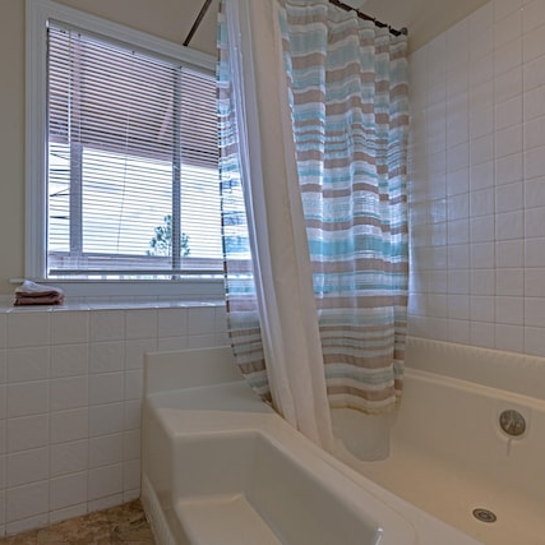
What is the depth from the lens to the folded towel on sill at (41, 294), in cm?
128.4
